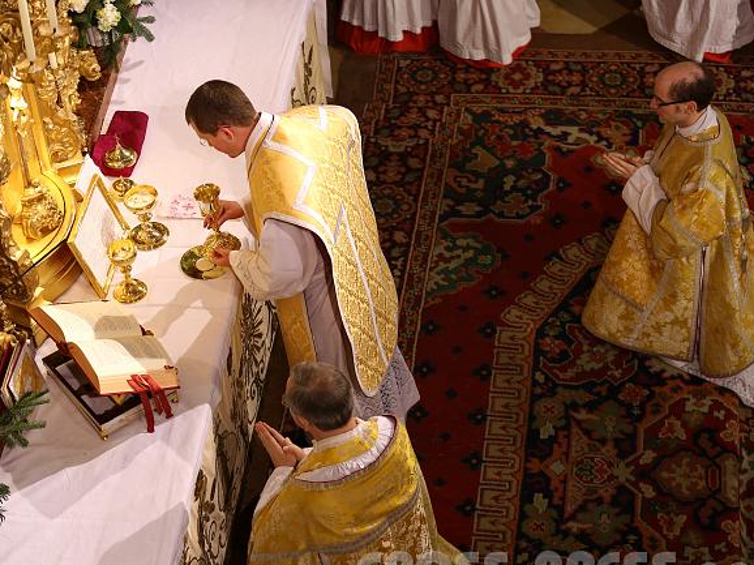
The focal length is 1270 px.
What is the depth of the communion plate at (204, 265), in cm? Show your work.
Edge pixels: (180, 269), (223, 269)
Physical size ≈ 15.8 cm
Size in pixels = 223 − 180 = 43 px
Distance from the camera = focal length × physical size / size in pixels = 1270 × 15.8 / 43 = 466.7 cm
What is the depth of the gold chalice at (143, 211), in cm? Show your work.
Edge pixels: (135, 184), (153, 250)
Physical size ≈ 25.8 cm
Size in pixels = √((153 − 135)² + (250 − 184)²) = 68 px
Distance from the camera = focal length × physical size / size in pixels = 1270 × 25.8 / 68 = 481.9 cm
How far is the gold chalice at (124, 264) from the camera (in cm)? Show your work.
Edge pixels: (123, 237), (131, 303)
Physical size ≈ 23.9 cm
Size in pixels = √((131 − 123)² + (303 − 237)²) = 66 px
Distance from the camera = focal length × physical size / size in pixels = 1270 × 23.9 / 66 = 459.9 cm
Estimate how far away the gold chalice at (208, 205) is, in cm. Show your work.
Edge pixels: (214, 183), (195, 279)
Physical size ≈ 35.6 cm
Size in pixels = √((214 − 195)² + (279 − 183)²) = 98 px
Distance from the camera = focal length × physical size / size in pixels = 1270 × 35.6 / 98 = 461.3 cm
